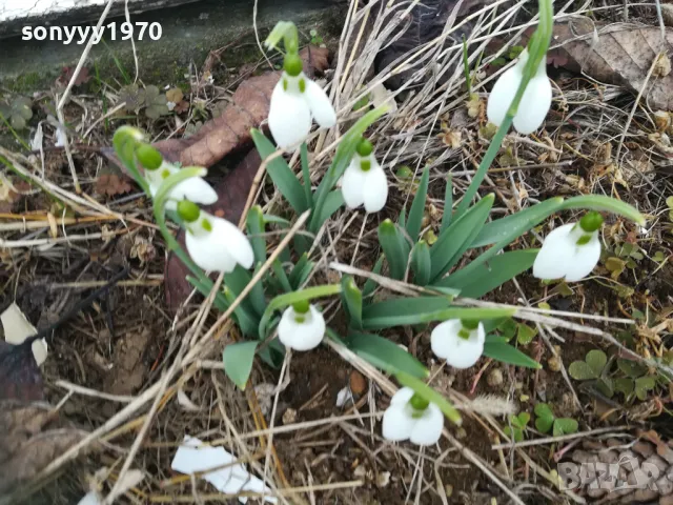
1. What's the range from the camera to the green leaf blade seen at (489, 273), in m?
0.262
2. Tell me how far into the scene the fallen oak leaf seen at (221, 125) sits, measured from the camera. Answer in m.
0.319
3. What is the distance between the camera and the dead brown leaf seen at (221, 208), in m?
0.303
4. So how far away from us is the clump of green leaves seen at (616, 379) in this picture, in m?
0.292
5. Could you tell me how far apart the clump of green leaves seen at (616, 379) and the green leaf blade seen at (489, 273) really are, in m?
0.067
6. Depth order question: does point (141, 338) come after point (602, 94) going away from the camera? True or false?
false
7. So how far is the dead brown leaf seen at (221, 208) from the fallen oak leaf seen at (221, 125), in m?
0.035
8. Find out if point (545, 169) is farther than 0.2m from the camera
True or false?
true
